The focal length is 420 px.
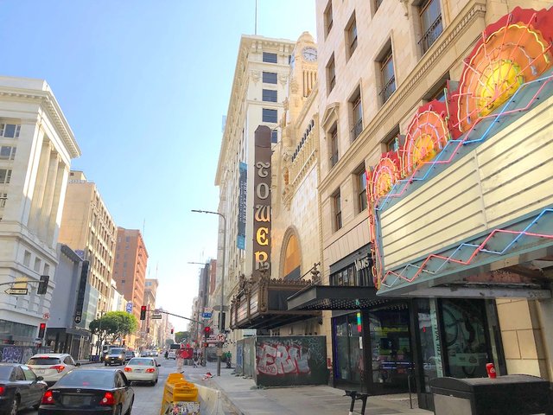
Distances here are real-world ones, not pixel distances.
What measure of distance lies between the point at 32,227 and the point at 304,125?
4124cm

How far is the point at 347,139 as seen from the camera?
2009cm

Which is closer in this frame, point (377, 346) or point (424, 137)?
point (424, 137)

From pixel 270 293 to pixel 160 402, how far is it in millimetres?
8532

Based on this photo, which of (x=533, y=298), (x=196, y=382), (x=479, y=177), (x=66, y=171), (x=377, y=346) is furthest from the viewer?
(x=66, y=171)

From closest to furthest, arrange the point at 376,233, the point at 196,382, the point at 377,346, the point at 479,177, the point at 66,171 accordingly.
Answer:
the point at 479,177
the point at 376,233
the point at 377,346
the point at 196,382
the point at 66,171

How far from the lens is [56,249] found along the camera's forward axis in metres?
62.7

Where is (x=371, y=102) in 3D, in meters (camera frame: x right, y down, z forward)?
(3.94, -4.34, 17.52)

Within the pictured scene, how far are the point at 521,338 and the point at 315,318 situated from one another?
1578 cm

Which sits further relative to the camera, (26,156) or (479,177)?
(26,156)

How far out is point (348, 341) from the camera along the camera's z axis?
19.2m

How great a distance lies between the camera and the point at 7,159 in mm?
53656

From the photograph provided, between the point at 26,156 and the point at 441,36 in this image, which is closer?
the point at 441,36

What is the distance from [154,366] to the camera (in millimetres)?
24594

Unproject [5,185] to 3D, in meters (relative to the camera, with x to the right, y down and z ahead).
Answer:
(-33.44, -2.72, 52.34)

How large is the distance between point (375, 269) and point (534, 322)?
12.9 ft

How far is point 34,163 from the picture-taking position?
5341 cm

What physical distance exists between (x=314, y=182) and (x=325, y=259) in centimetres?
541

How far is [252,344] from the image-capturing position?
78.5ft

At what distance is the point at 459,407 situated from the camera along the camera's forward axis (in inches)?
226

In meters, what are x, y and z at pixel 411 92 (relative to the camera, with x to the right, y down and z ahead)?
(4.49, -3.83, 14.07)

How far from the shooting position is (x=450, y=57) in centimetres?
1200

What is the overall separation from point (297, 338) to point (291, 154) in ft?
51.0
